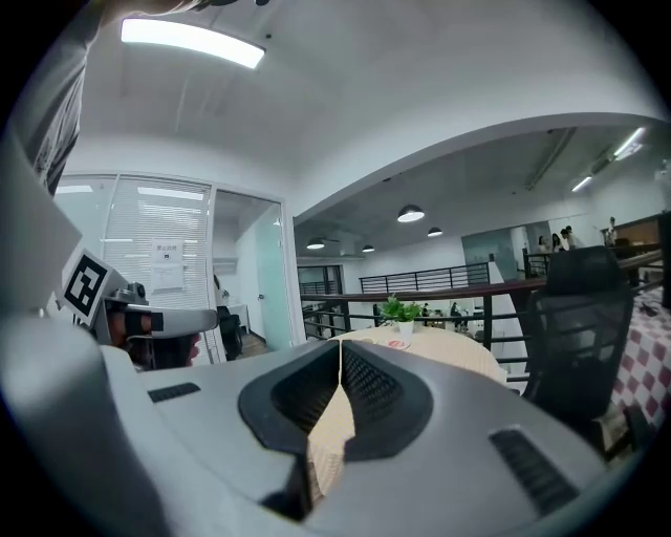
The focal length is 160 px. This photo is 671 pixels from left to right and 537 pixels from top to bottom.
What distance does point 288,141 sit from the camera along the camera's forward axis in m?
2.289

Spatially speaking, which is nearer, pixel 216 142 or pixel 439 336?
pixel 439 336

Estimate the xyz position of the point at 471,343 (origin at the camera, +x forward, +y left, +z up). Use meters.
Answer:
(0.652, -0.712, -0.419)

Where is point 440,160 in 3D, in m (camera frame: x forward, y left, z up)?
(2.819, -2.302, 2.372)

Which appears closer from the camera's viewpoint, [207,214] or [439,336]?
[439,336]

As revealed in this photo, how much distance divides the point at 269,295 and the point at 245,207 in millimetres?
1367

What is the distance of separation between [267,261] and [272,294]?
1.680 feet

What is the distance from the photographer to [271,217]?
2281 mm

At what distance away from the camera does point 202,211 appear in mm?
1335

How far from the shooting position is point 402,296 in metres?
1.330

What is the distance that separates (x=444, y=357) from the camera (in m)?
0.617

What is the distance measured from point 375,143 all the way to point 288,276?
1.876 meters

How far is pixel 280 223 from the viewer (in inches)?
83.20

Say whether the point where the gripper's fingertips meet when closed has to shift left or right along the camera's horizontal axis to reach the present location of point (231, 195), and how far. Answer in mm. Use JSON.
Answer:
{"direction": "left", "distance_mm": 1329}

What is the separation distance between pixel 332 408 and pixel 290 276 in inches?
70.03

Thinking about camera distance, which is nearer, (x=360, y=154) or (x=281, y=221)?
(x=360, y=154)

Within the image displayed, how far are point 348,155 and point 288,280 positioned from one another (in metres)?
1.713

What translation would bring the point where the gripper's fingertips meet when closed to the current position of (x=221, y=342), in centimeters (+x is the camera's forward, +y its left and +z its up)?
(120.3, 119.7, -73.5)

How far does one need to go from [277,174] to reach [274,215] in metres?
0.635

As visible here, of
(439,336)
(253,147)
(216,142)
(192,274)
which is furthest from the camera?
(253,147)

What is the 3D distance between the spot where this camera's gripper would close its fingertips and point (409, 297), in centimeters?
131.6

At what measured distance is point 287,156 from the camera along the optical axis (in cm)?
225.7

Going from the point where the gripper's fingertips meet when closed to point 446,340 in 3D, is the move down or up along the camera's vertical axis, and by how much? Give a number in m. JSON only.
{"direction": "down", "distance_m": 0.380}

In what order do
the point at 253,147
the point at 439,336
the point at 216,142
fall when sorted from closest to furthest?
the point at 439,336
the point at 216,142
the point at 253,147

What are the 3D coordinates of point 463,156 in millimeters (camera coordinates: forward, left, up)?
(2544, -2779, 2429)

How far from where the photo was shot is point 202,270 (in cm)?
129.8

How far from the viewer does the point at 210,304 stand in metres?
1.297
